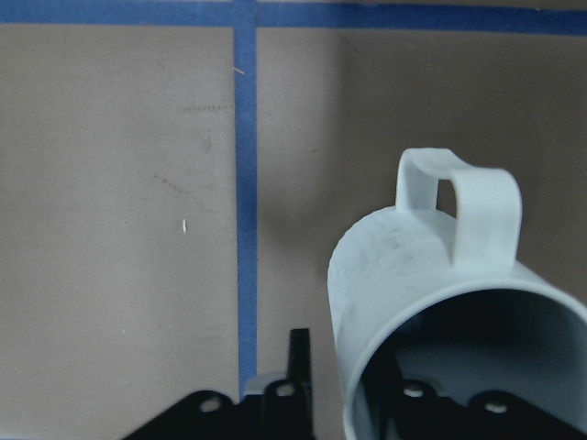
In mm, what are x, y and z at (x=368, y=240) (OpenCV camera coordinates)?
(29, 8, 173)

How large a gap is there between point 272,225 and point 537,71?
0.454 ft

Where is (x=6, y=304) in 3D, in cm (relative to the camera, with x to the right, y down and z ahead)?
(-14.9, 4.3, 21.8)

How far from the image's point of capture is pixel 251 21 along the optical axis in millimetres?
180

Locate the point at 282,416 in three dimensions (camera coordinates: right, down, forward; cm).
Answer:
(-0.3, 4.7, 10.2)

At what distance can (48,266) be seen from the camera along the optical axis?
0.696ft

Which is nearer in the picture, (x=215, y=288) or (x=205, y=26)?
(x=205, y=26)

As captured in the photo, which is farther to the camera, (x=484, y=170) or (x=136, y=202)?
(x=136, y=202)

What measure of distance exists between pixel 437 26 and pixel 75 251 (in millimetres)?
198

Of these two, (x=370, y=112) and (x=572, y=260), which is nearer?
(x=370, y=112)

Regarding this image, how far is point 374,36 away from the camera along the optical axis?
0.183 m

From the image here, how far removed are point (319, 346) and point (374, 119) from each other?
122 millimetres

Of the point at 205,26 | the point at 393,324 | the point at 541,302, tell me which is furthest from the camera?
the point at 205,26

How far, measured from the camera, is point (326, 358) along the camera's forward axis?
23.2cm

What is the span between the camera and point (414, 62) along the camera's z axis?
7.34 inches

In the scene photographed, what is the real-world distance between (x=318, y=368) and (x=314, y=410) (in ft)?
0.091

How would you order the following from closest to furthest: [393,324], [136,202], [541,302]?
[393,324] < [541,302] < [136,202]

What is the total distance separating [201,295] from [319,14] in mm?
144

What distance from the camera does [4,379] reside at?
0.232 metres

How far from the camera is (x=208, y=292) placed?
0.219 meters

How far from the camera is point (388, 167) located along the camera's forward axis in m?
0.201

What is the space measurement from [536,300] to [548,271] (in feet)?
0.268

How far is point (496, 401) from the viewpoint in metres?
0.105
